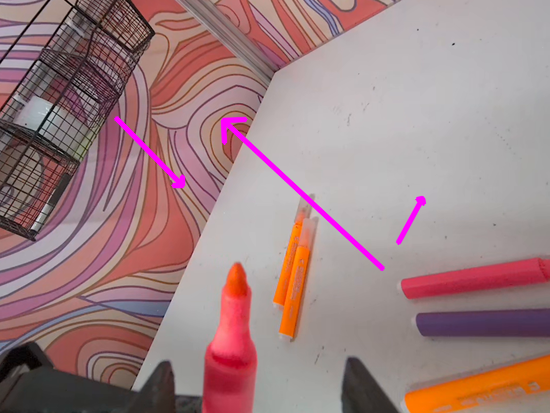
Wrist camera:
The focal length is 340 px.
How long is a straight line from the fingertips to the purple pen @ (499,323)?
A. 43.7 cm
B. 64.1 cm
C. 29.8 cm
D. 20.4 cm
D
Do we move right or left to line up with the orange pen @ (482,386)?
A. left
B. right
B
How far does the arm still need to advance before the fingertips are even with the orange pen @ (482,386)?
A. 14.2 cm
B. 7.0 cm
B
